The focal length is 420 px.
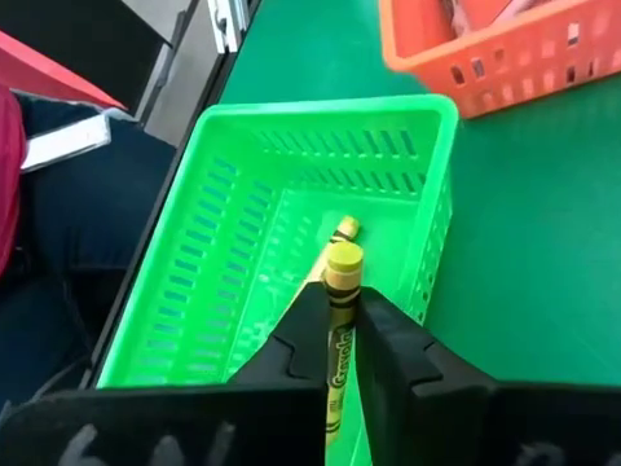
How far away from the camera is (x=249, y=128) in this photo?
0.18 metres

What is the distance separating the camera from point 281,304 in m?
0.20

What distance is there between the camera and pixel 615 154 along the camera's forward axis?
0.15 m

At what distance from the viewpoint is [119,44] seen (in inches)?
65.91

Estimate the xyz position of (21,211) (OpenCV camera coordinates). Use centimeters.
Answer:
(-35.7, -2.6, 51.0)

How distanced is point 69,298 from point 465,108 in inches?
21.55

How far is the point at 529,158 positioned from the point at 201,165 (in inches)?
5.34

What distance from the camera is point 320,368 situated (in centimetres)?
6.6

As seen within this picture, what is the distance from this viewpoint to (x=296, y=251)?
0.671ft

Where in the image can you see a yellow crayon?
(337, 322)

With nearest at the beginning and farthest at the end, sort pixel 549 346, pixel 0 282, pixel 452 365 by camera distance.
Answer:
pixel 452 365 < pixel 549 346 < pixel 0 282

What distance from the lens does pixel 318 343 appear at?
74 mm

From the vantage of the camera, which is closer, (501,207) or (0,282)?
(501,207)

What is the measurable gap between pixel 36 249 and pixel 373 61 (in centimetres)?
50.2

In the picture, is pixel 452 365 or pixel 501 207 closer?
pixel 452 365

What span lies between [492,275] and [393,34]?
96 mm

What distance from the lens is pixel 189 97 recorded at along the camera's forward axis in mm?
1648

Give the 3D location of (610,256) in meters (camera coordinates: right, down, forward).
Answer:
(0.103, 0.008, 0.146)
